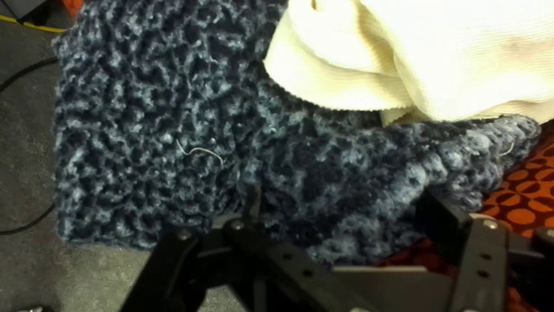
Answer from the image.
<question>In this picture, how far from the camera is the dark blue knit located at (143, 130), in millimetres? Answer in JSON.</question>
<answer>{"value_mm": 184}</answer>
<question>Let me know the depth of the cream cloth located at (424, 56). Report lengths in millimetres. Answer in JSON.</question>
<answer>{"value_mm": 145}</answer>
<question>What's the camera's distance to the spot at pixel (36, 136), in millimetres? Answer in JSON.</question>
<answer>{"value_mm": 756}</answer>
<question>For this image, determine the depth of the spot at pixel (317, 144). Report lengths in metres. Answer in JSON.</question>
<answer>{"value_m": 0.155}</answer>
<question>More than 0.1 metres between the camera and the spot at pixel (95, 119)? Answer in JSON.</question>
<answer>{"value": true}</answer>
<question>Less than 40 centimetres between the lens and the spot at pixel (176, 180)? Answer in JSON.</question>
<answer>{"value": true}</answer>
